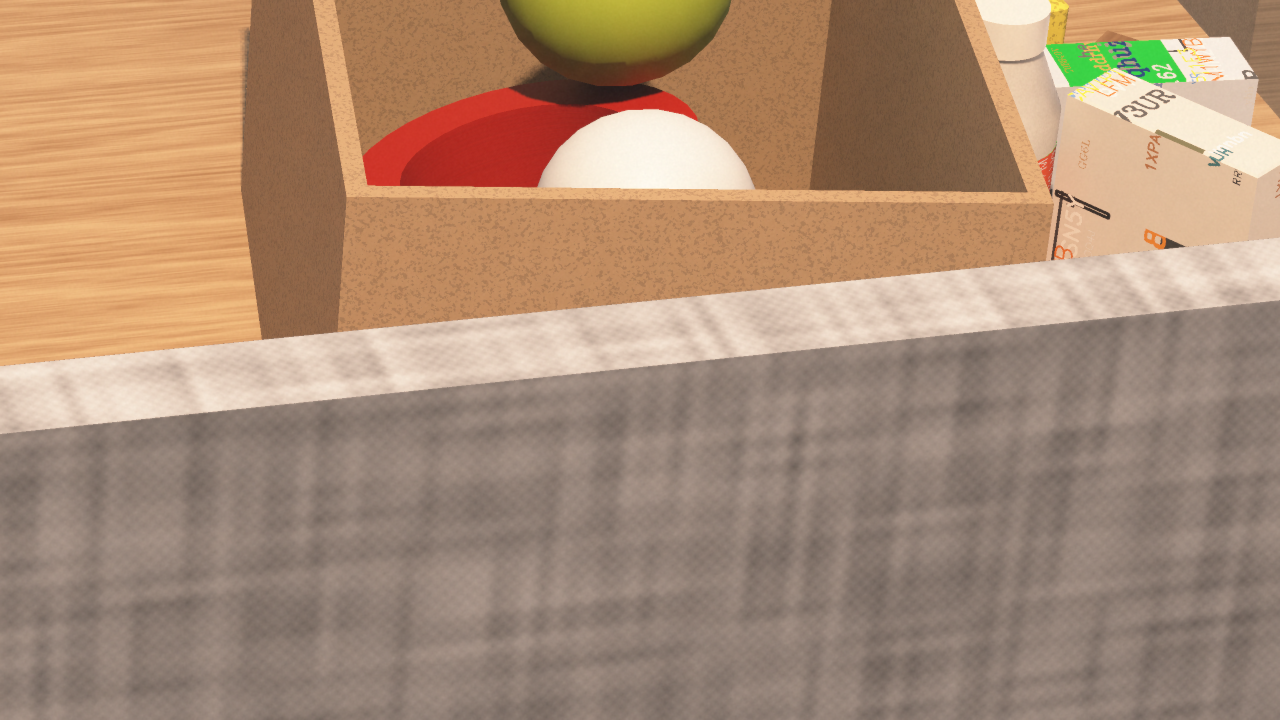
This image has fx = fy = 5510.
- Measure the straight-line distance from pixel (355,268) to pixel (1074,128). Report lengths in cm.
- ~34 cm
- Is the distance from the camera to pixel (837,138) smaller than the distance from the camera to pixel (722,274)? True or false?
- false
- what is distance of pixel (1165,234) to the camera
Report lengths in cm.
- ~177 cm
